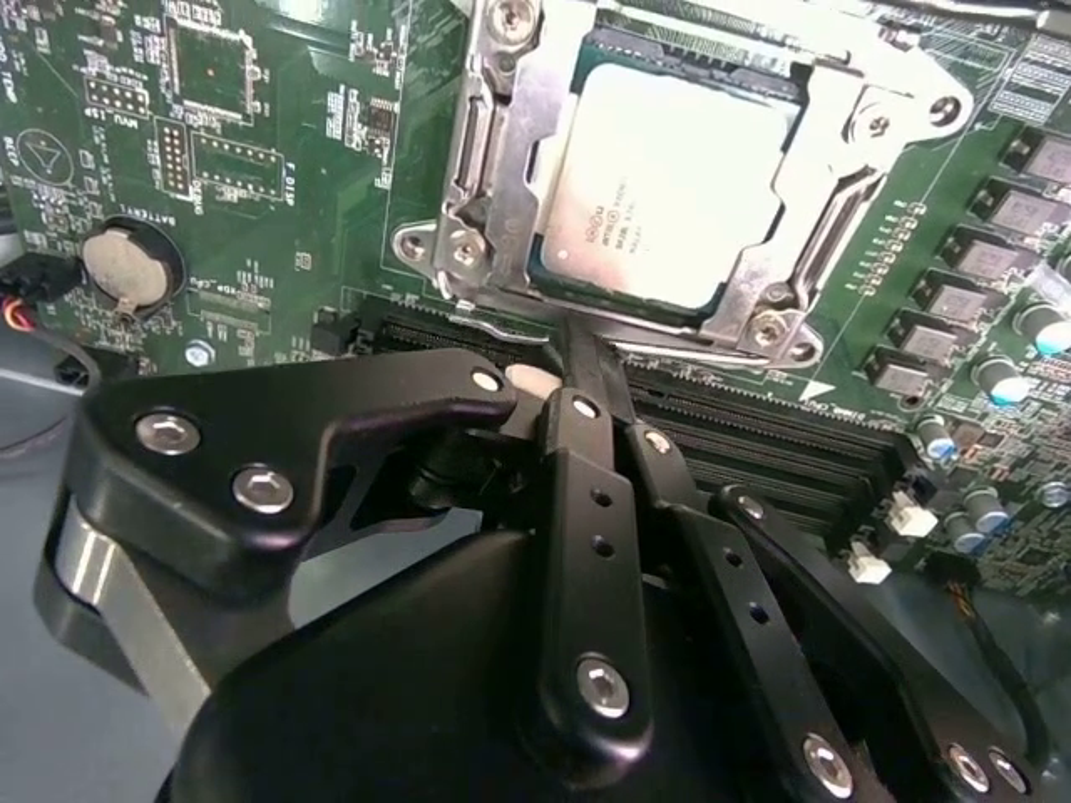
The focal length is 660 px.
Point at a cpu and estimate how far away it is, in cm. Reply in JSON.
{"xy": [670, 176], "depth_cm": 12.9}
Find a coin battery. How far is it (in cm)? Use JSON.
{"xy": [126, 270], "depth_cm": 15.8}
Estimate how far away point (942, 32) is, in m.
0.116
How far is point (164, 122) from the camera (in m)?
0.142
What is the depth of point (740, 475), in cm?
18.0
